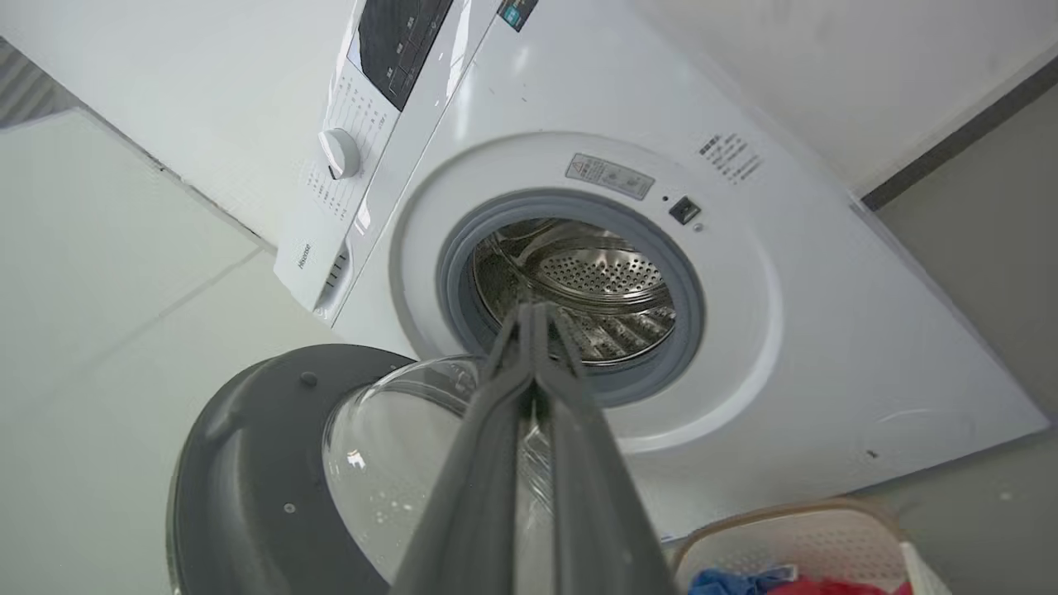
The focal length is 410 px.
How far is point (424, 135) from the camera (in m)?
0.419
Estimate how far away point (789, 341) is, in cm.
42.9
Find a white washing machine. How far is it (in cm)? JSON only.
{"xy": [549, 168], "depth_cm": 41.5}
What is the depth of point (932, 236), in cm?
69.1
